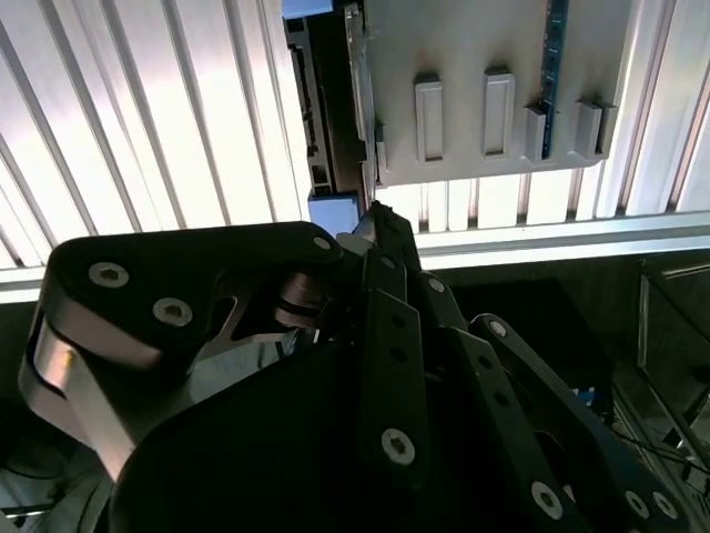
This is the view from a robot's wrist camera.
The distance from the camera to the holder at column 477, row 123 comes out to 31 cm.
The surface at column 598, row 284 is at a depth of 136 cm.
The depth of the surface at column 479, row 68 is 29 cm.
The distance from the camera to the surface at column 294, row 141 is 33 cm.
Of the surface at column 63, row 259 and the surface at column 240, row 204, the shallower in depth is the surface at column 63, row 259.
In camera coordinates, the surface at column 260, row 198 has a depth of 35 cm.
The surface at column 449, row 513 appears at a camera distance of 7 cm.
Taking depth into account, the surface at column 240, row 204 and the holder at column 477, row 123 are 19 cm apart.
